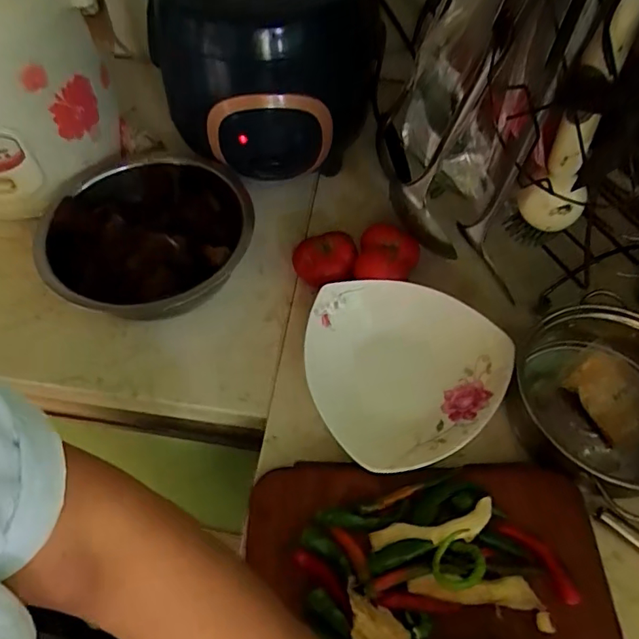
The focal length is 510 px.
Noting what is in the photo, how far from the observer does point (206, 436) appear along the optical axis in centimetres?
56.1

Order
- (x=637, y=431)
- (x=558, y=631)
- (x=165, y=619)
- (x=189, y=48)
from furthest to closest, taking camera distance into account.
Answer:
(x=189, y=48) > (x=637, y=431) > (x=558, y=631) > (x=165, y=619)

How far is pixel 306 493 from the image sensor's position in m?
0.43

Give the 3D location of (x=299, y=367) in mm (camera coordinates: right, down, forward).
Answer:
(-20, 48, 504)

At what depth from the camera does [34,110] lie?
1.648ft

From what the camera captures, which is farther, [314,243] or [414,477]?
[314,243]

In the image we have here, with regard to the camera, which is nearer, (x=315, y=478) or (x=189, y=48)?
(x=315, y=478)

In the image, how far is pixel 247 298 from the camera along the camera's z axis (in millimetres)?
563

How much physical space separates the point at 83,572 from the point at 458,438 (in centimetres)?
31.6

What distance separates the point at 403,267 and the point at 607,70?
0.824ft

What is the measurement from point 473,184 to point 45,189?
1.525ft

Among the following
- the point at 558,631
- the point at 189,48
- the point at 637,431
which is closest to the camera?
the point at 558,631

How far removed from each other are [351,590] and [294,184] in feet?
1.45

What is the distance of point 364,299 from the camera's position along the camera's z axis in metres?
0.53

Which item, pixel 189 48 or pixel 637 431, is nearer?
pixel 637 431

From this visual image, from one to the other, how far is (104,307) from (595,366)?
48.5cm

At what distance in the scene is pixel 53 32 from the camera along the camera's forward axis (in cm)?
53.8

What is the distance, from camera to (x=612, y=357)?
1.674 feet

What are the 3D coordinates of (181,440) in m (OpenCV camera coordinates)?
(-0.160, 0.140, 0.581)

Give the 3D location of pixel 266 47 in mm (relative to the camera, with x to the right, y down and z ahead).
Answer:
(-57, -289, 537)

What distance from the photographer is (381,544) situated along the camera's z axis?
1.297 feet

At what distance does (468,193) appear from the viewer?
1.566 ft

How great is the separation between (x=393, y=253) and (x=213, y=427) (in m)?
0.27
